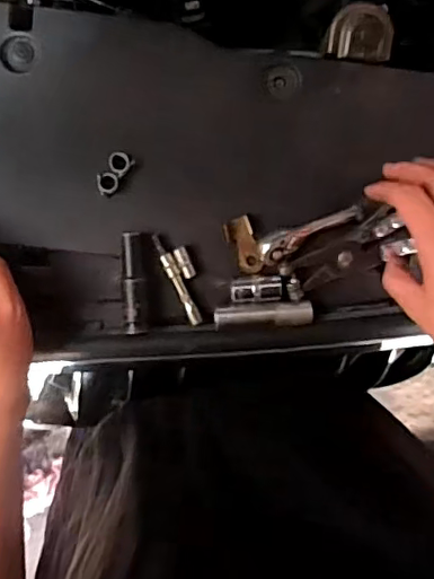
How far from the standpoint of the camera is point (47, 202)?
19.51 inches

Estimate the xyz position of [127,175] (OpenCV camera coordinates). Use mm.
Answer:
(-72, -92, 502)

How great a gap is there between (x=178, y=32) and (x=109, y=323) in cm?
24.2

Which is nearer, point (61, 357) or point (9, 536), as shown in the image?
point (9, 536)

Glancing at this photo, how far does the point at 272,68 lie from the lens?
0.508 m

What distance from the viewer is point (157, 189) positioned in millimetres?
509

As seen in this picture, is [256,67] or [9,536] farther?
[256,67]

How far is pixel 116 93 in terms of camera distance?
496 millimetres

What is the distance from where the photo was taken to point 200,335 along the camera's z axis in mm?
500

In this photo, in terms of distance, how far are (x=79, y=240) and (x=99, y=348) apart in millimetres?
87

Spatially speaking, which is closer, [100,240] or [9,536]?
[9,536]

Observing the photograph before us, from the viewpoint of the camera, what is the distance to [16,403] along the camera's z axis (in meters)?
0.457

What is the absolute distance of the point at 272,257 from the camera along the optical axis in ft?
1.614

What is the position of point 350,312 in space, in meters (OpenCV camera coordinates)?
(0.111, 0.018, 0.530)

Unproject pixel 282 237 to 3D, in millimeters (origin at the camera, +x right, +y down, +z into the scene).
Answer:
(51, -41, 492)

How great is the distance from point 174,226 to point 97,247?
0.065m

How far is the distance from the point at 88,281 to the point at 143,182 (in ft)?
0.303

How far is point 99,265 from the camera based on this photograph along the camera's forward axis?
1.652 ft

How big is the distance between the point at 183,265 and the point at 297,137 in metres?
0.144

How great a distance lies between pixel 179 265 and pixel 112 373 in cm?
12.9

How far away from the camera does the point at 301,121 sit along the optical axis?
51.6 centimetres
